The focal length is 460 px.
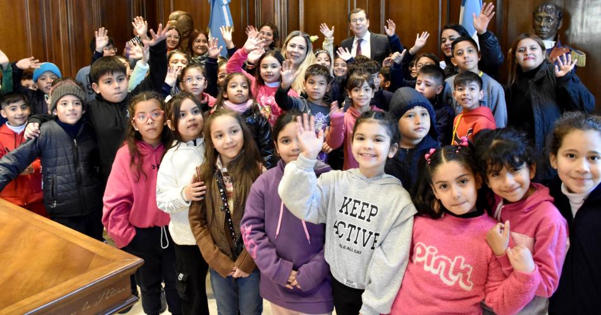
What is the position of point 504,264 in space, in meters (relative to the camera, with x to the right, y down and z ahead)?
(0.61, 0.32, 1.38)

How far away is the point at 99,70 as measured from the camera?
2537 millimetres

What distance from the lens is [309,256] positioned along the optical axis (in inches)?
68.8

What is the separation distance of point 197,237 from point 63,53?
4106 millimetres

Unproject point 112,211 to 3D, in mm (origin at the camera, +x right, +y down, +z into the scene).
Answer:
(-859, 245, 2121)

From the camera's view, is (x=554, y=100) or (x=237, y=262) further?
(x=554, y=100)

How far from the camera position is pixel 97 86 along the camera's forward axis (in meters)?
2.61

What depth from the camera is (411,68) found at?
3625 millimetres

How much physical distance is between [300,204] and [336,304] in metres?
0.42

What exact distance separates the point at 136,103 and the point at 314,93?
43.8 inches

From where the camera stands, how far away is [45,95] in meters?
3.61

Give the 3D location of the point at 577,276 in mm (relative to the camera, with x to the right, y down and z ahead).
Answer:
(844, 364, 1417)

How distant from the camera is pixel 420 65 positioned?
340 centimetres

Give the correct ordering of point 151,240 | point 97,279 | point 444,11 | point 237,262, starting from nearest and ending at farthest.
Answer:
point 97,279
point 237,262
point 151,240
point 444,11

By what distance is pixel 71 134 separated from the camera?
8.23 feet

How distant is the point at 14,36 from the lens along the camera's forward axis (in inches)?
190

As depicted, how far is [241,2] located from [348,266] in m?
4.54

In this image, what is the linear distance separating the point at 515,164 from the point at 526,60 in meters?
1.53

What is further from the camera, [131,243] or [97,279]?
[131,243]

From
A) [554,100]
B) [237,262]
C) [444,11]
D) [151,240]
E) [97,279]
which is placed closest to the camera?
[97,279]

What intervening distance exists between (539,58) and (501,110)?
1.19 feet

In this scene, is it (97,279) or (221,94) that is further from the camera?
(221,94)

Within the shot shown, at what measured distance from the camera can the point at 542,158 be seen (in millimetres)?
1609
